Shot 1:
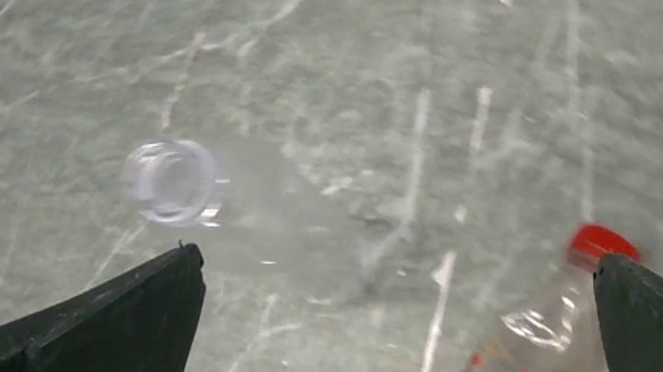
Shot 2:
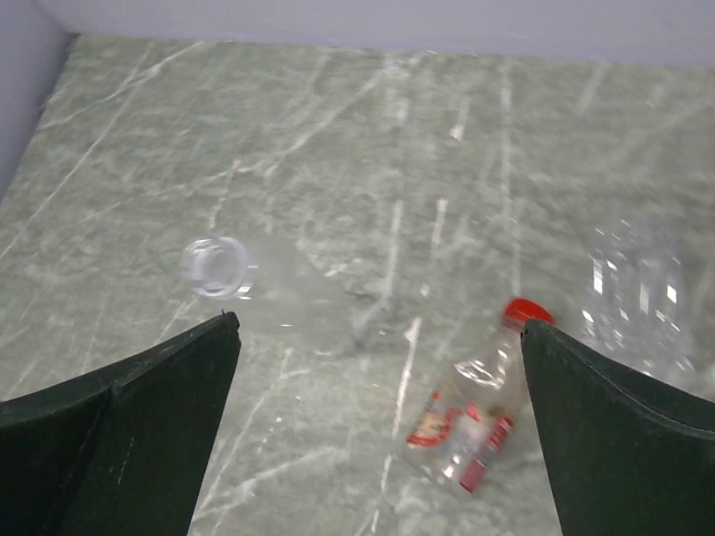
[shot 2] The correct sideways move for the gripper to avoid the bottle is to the left.
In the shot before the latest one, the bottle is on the right.
